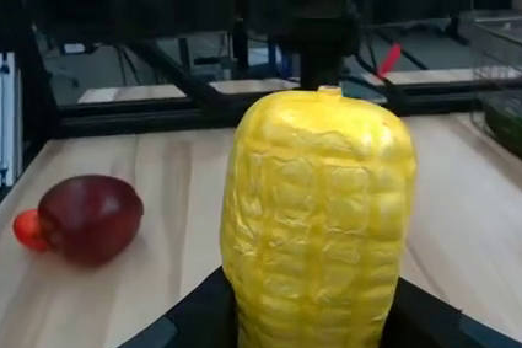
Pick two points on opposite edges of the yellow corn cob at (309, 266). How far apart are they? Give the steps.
Physical size ≈ 3.6 cm
Opposite edges: (221, 256), (398, 278)
Size in the image = sqrt((398 - 221)^2 + (278 - 256)^2) = 178 px
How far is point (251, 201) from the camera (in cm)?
7.4
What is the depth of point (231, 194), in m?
0.078
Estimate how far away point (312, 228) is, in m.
0.071
